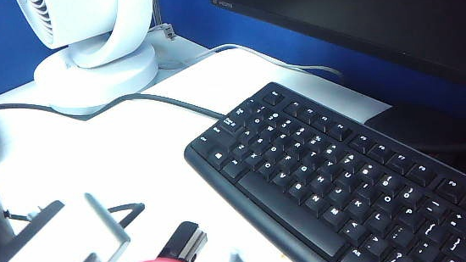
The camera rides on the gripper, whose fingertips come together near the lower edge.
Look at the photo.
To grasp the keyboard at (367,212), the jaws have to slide right.
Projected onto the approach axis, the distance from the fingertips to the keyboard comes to 171 mm.
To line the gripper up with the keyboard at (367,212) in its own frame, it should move 145 mm right and 160 mm down.
